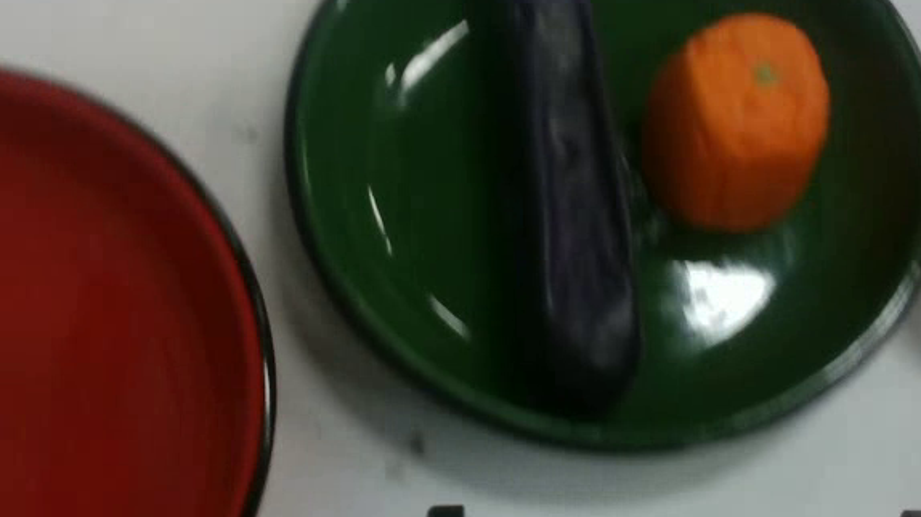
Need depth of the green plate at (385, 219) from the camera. 34 centimeters
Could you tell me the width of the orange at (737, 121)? 6 centimeters
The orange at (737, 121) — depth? 31 centimeters
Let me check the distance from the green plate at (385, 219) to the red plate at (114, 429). 11 centimeters
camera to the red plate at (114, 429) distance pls 32 centimeters
